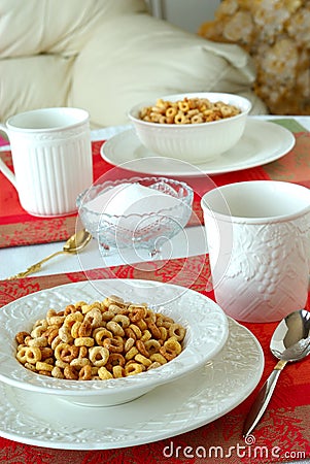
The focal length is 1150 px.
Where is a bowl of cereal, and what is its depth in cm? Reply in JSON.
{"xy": [191, 124], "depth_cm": 149.8}
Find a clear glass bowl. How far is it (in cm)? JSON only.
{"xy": [135, 221], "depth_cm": 120.1}
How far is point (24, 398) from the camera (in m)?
1.031
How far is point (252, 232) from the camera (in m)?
1.133
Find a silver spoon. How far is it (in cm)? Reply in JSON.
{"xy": [285, 353], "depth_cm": 109.4}
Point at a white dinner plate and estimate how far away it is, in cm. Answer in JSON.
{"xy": [230, 161], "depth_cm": 155.0}
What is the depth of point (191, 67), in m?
2.247
